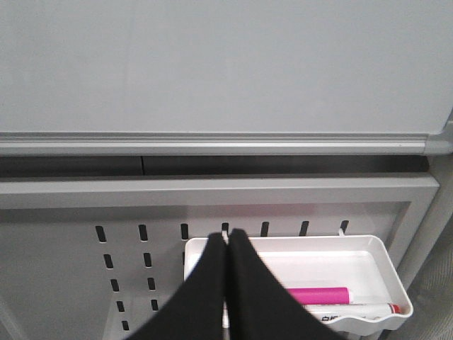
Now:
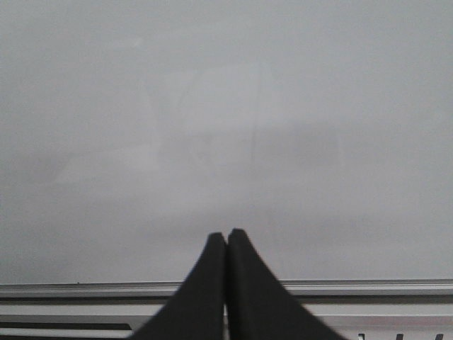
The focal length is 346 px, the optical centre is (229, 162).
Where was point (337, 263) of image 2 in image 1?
[202, 104]
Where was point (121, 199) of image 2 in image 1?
out of view
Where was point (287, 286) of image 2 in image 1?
[137, 141]
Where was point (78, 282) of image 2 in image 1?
out of view
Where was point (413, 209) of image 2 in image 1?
[292, 16]
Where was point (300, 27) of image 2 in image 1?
out of view
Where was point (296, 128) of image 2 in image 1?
out of view
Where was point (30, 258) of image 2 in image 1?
out of view
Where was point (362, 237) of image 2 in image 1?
[233, 61]
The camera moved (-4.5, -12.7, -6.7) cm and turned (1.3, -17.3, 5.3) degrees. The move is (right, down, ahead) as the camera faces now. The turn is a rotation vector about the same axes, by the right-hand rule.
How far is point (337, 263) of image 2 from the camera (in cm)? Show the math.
Match in image 1: (202, 104)
Lens distortion: small
Without the rotation = (202, 104) rotated by (-1.3, 17.3, -5.3) degrees = (303, 109)
Shift in y = 109 − 263 = -154 px
Pixels from centre = 109 − 162 = -53 px
Depth = (focal length × move down − pixels from centre × move ahead) ÷ shift = (346 × (-12.7) − (-53) × (-6.7)) ÷ (-154) = (-4394.2 − 355.1) ÷ (-154) = -4749.3 ÷ (-154) = 30.8 cm
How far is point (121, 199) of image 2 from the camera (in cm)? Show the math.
Match in image 1: out of view, so can't triangulate
Depth by eye ≈ 29.6 cm
